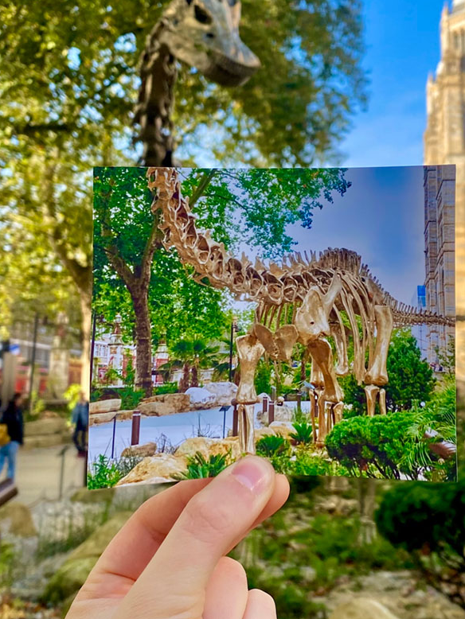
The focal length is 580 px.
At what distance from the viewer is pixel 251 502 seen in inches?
31.9

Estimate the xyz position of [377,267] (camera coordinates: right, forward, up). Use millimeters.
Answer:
(279, 1102, 80)

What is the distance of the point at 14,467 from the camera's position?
6659mm

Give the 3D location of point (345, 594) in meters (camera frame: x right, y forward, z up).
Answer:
(0.84, 4.20, -2.14)

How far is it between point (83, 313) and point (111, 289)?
5481 mm

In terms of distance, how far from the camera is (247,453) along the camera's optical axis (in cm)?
109

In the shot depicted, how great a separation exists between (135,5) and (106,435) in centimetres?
563

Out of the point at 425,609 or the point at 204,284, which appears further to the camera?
the point at 425,609

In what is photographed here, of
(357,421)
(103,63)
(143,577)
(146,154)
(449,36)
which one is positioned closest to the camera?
(143,577)

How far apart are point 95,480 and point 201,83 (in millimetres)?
6207

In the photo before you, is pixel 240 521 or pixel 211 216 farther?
pixel 211 216

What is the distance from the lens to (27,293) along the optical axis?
9112 mm

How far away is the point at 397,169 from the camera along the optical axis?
3.59 feet

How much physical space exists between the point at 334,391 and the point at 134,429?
15.5 inches

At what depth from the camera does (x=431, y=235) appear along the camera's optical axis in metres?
1.08

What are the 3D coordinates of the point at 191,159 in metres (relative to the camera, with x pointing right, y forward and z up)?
(-0.48, 7.12, 1.80)

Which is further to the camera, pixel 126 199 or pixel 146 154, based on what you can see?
pixel 146 154

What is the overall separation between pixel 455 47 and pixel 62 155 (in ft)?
102

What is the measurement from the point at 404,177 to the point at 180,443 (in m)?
0.66

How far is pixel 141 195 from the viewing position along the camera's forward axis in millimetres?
1171

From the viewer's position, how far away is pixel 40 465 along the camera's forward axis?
822 cm

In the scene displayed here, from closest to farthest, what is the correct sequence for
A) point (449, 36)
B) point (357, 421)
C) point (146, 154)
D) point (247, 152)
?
point (357, 421), point (146, 154), point (247, 152), point (449, 36)

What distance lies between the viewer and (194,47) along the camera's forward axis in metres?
3.10
